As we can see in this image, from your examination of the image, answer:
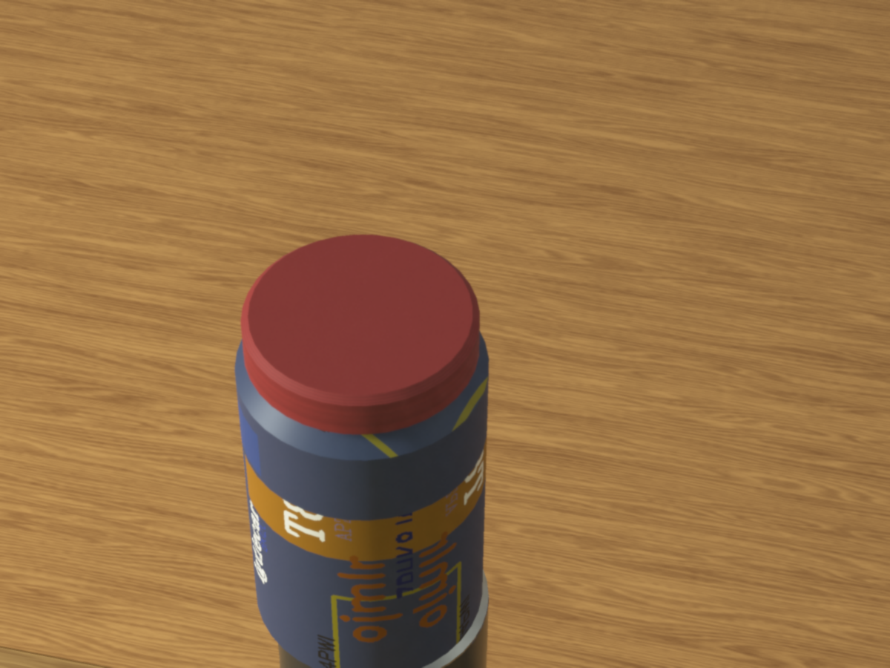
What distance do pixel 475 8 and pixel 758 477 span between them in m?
0.68

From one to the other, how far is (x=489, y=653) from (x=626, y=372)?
1.074ft

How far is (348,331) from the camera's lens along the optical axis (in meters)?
0.56

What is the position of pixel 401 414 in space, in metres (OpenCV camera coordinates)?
(-0.011, 0.021, 0.547)

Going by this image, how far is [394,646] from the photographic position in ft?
2.01

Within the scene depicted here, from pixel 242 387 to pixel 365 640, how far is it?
9.0cm

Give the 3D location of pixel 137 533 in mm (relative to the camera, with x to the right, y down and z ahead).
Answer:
(-254, 164, 1759)

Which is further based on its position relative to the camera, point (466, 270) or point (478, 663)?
point (466, 270)

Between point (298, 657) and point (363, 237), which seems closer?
point (363, 237)

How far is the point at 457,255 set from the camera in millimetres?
1988

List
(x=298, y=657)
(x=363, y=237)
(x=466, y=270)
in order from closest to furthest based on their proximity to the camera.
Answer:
(x=363, y=237) → (x=298, y=657) → (x=466, y=270)

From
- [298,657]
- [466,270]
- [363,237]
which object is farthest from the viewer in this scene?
[466,270]

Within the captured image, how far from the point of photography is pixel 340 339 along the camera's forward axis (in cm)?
55.5

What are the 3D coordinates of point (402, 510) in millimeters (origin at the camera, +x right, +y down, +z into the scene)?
(-11, 47, 571)

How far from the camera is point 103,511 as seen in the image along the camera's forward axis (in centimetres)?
177.4

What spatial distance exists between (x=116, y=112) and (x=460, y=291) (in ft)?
5.28

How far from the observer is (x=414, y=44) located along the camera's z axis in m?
2.21

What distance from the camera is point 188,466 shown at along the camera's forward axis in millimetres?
1809

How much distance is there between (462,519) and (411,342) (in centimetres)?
6.4

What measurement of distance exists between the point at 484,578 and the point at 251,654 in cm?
104.2

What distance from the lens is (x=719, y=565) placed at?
1.74 meters

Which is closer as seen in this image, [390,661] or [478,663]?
[390,661]

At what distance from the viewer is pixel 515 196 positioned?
204.6 cm
